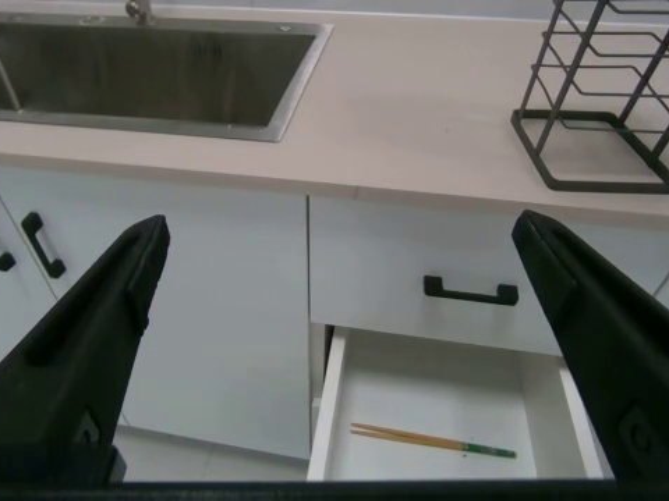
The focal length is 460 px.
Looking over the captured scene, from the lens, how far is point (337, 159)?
0.465m

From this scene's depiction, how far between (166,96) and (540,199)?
70.7 cm

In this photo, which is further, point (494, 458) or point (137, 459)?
point (137, 459)

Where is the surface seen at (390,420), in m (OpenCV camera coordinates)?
(0.082, 0.253, 0.676)

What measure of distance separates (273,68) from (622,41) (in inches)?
23.63

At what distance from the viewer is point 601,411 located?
96 mm

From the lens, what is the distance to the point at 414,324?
1.868ft

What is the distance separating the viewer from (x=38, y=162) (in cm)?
45.9

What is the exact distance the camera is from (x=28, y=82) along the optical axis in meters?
0.866

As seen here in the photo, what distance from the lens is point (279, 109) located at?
54.3 cm

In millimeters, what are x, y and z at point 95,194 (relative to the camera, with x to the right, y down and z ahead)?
(-267, -63, 496)

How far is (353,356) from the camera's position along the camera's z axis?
74.4 centimetres

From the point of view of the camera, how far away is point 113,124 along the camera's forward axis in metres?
0.510

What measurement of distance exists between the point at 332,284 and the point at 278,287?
0.068 m

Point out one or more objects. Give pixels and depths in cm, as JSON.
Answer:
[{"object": "open drawer", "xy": [453, 416], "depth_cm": 68.5}]

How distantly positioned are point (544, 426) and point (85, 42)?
974mm

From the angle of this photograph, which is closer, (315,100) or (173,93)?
(315,100)

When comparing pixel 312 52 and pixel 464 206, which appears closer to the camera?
pixel 464 206
